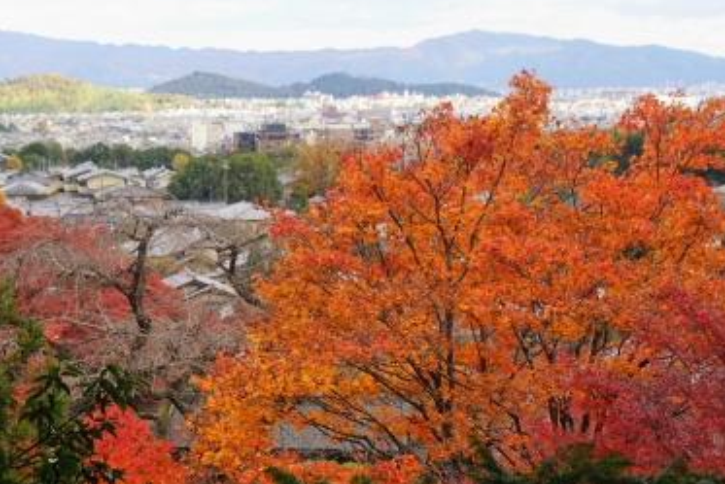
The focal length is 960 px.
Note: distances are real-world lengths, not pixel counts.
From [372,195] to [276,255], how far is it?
9.10 meters

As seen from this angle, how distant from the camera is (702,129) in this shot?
11433 millimetres

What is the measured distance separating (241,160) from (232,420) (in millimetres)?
48420

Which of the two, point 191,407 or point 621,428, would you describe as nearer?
point 621,428

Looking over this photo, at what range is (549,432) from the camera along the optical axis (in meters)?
7.69

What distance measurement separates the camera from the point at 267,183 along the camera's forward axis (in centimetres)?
5402

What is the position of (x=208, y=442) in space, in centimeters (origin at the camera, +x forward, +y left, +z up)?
(936, 150, -196)

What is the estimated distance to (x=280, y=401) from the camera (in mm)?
9025

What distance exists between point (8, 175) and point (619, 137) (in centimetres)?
5072

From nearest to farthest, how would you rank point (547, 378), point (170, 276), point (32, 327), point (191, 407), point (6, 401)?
point (6, 401) < point (32, 327) < point (547, 378) < point (191, 407) < point (170, 276)

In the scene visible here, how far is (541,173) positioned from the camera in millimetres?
11477

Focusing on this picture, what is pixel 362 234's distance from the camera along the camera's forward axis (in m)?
9.96

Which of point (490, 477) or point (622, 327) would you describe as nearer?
point (490, 477)

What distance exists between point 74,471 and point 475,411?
6077mm

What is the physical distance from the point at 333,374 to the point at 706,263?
4.64 m

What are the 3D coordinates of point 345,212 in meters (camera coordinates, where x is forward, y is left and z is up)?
(9.85, 0.18, 0.30)

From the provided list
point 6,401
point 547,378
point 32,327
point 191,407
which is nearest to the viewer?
point 6,401

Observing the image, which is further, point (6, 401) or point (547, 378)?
point (547, 378)

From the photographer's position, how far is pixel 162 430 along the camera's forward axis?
1421 cm

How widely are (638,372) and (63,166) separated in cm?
6845

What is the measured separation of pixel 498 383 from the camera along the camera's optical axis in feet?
28.7

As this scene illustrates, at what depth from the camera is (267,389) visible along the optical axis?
8688 millimetres

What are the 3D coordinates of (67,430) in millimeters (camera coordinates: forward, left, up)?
(4261, 1327, -847)
